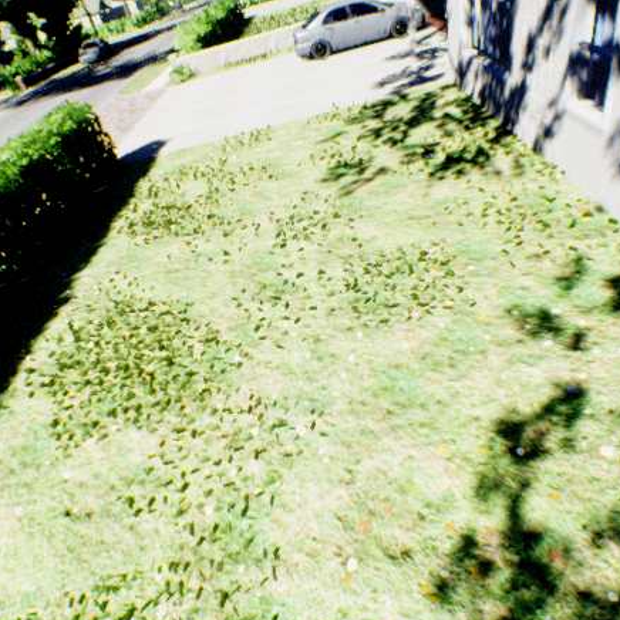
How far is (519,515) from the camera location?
3.41 meters

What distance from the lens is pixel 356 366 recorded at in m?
4.86

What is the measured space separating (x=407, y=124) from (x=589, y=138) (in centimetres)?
463

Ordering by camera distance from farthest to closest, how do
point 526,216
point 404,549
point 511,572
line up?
point 526,216, point 404,549, point 511,572

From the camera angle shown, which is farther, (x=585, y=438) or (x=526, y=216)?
(x=526, y=216)

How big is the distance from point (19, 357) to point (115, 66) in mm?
34749

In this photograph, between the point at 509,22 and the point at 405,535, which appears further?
the point at 509,22

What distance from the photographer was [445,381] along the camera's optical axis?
4456 millimetres

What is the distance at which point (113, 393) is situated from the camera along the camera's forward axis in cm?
538

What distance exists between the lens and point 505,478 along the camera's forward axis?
3.64m

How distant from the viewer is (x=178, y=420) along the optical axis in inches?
190

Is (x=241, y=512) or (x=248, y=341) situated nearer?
(x=241, y=512)

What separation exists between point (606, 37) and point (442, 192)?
2.70m

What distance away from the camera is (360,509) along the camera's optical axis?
369 centimetres

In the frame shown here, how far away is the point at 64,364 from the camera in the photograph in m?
5.94

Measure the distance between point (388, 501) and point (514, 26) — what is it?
7.68 m

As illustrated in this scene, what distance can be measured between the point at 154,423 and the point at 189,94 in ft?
55.7

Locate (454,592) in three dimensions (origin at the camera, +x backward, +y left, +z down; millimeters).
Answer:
(-3136, -954, 1875)

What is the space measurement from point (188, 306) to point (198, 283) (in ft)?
1.76

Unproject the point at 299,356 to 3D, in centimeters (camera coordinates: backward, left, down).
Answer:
(-516, 13, 52)

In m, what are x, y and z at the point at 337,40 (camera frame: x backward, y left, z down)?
(-16.65, -1.01, -10.05)

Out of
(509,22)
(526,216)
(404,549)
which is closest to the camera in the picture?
(404,549)

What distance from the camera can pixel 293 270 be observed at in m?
6.52
